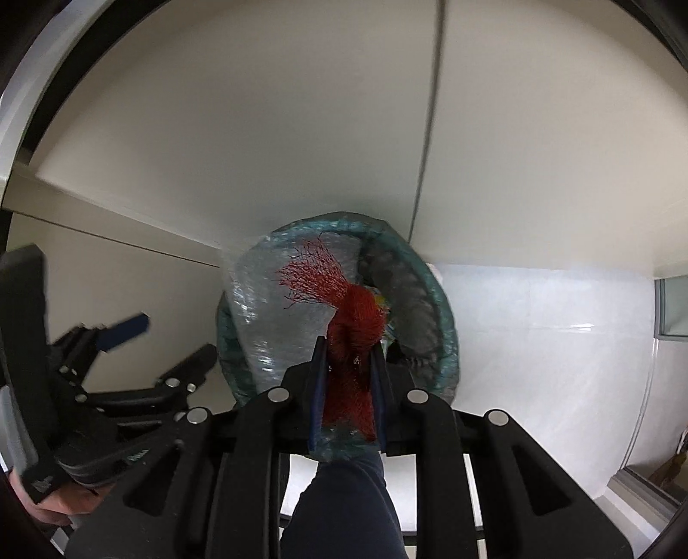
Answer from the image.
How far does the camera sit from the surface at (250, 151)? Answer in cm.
Depth: 13.0 centimeters.
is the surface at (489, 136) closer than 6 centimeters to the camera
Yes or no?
no
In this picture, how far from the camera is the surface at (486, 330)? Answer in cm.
Approximately 67.8 centimeters.
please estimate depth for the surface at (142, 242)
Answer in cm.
The depth is 32.8 centimeters.
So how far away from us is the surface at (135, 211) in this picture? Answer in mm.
217 millimeters from the camera.
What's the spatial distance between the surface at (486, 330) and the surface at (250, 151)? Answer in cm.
Best guess: 73.7 centimeters.
